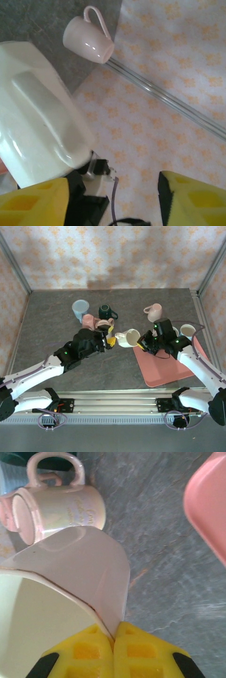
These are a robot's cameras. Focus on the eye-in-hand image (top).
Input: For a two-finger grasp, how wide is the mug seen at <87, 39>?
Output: 11.0 cm
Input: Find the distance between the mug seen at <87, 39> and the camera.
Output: 40.5 cm
